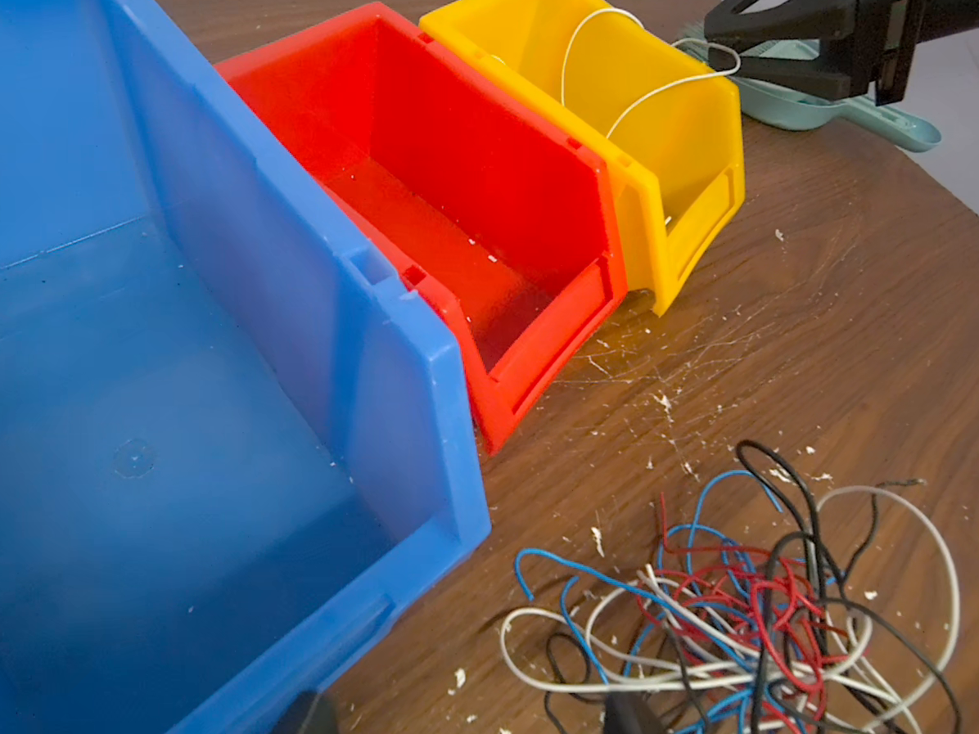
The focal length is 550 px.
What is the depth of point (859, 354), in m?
0.356
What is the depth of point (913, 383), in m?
0.355
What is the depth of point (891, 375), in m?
0.354
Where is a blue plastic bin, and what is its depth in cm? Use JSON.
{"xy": [75, 452], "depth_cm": 21.9}
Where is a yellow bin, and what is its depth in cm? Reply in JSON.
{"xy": [676, 151], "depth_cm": 34.6}
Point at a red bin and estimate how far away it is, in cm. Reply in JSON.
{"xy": [457, 178], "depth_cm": 30.1}
